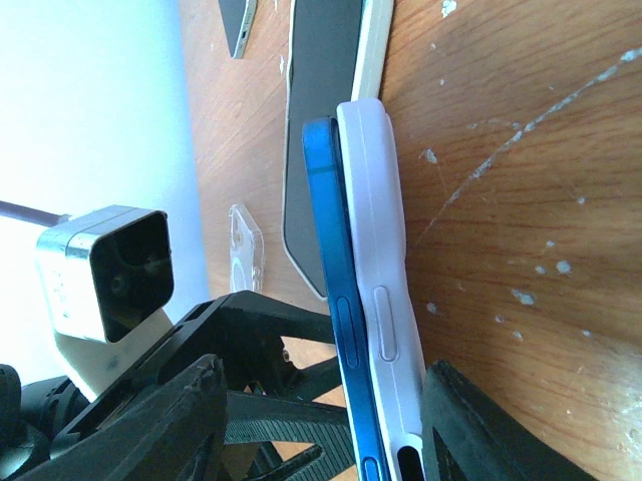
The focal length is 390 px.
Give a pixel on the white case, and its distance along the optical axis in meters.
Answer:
[386, 301], 0.090 meters

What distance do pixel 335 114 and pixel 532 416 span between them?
13.2cm

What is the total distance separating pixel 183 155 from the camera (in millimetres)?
699

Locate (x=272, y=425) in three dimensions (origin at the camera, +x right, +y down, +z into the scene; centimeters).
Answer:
(-1.6, 6.0, 12.6)

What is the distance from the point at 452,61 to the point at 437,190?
4.1cm

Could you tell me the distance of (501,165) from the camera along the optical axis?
0.112 m

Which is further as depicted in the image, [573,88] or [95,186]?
[95,186]

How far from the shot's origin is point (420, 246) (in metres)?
0.148

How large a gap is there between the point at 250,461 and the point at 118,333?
0.071 m

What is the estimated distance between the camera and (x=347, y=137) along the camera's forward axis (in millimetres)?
94

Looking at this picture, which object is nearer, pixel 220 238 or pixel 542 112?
pixel 542 112

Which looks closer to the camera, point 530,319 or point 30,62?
point 530,319

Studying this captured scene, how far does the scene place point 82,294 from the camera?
12.8cm

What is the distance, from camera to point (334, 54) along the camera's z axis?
0.164 m

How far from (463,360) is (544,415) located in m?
0.030

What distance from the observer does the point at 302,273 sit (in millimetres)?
231

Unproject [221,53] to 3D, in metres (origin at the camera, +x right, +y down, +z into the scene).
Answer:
(-0.100, -0.187, 0.394)

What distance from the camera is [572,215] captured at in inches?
3.73

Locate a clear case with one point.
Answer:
[246, 251]
